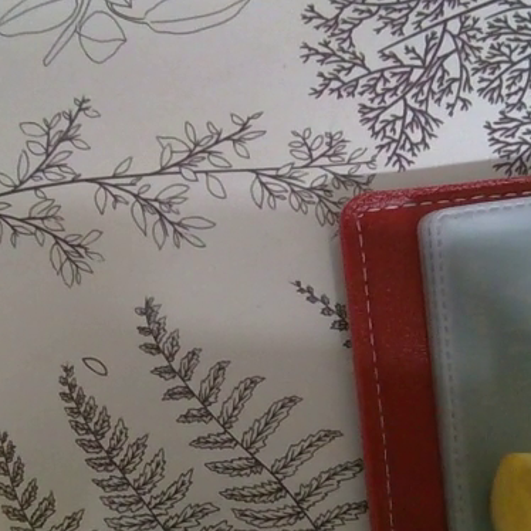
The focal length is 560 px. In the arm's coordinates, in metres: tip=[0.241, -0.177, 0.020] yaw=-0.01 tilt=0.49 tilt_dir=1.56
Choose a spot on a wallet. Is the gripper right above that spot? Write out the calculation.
Wallet: pixel (503, 301)
Going straight down, the gripper lands at: (219, 467)
Gap right in the image ≈ 0.049 m
Gap up in the image ≈ 0.030 m
Image right, in the arm's axes = (cos(yaw), sin(yaw)) = (cos(-0.01), sin(-0.01)) = (1.000, -0.010)
Image up, in the arm's axes = (-sin(yaw), cos(yaw)) = (0.010, 1.000)
Move = gap right × image right + gap up × image up = 0.049 × (1.000, -0.010) + 0.030 × (0.010, 1.000) = (0.049, 0.030) m
Target = tip + move = (0.241, -0.177) + (0.049, 0.030) = (0.290, -0.147) m
Length of the move = √(0.049² + 0.030²) = 0.057 m
Lined up (within 0.02 m)? 0.057 ≥ 0.02, so no
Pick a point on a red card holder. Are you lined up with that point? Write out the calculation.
Red card holder: pixel (379, 227)
Going straight down, the gripper lands at: (219, 467)
Gap right in the image ≈ 0.029 m
Gap up in the image ≈ 0.043 m
Image right, in the arm's axes = (cos(yaw), sin(yaw)) = (cos(-0.01), sin(-0.01)) = (1.000, -0.010)
Image up, in the arm's axes = (-sin(yaw), cos(yaw)) = (0.010, 1.000)
Move = gap right × image right + gap up × image up = 0.029 × (1.000, -0.010) + 0.043 × (0.010, 1.000) = (0.029, 0.043) m
Target = tip + move = (0.241, -0.177) + (0.029, 0.043) = (0.270, -0.134) m
Length of the move = √(0.029² + 0.043²) = 0.052 m
Lined up (within 0.02 m)? 0.052 ≥ 0.02, so no
